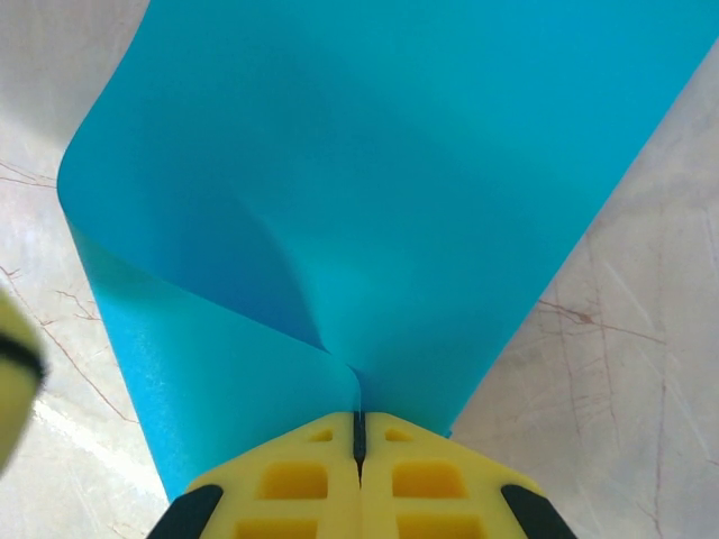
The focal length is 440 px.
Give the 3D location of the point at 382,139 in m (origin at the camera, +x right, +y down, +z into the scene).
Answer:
(0.005, -0.024, 0.082)

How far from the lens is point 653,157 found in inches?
2.95

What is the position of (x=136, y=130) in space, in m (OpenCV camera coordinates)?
(-0.046, -0.030, 0.092)

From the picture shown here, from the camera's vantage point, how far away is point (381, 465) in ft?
0.226

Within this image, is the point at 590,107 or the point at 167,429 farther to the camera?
the point at 167,429

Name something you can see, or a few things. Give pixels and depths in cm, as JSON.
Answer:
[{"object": "sheet", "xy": [393, 168], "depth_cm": 8.3}]

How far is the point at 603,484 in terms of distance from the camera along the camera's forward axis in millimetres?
85

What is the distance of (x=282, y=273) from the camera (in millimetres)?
90

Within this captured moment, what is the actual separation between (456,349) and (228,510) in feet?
0.160

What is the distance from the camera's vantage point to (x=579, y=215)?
3.08 inches

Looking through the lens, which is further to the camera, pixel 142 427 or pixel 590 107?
pixel 142 427

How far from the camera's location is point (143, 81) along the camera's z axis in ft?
0.296

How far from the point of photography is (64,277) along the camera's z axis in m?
0.103

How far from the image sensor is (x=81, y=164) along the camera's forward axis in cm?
9.7

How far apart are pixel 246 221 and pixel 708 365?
3.56 inches

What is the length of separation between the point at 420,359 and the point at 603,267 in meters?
0.038

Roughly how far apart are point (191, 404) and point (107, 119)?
0.213ft
